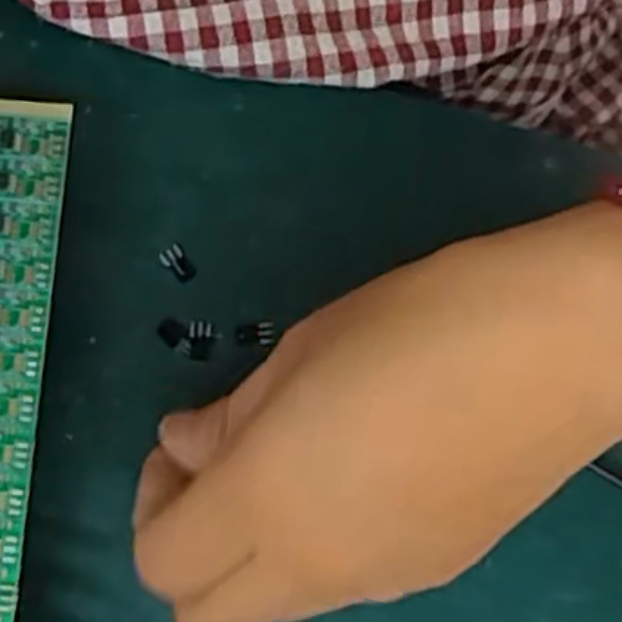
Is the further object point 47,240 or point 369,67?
point 369,67

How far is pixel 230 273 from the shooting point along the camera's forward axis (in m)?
0.29

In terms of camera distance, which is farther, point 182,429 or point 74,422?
point 74,422

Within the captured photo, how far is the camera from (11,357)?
0.835 ft

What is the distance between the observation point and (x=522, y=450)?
0.683ft

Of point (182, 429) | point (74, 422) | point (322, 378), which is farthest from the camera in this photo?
point (74, 422)

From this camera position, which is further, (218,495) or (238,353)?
(238,353)

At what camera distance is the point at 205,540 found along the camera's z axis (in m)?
0.22

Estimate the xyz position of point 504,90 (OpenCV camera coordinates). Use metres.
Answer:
(0.071, -0.080, 0.350)

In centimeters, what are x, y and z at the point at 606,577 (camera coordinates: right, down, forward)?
(8.6, 7.7, 28.5)

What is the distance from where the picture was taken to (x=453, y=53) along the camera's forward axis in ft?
1.00

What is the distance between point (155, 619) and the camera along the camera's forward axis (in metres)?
0.28

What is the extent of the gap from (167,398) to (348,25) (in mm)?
127

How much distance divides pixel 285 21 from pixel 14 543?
0.545 ft

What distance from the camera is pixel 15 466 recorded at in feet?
0.82

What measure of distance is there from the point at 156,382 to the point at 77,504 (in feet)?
0.14

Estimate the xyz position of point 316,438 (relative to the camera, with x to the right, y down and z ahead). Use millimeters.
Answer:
(1, 27, 203)

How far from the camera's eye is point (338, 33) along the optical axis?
29.0cm

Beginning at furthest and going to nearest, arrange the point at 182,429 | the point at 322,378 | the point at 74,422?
the point at 74,422, the point at 182,429, the point at 322,378

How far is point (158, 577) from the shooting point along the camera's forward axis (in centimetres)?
23.2

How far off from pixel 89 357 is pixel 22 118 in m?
0.07

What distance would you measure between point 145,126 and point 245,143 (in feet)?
0.11
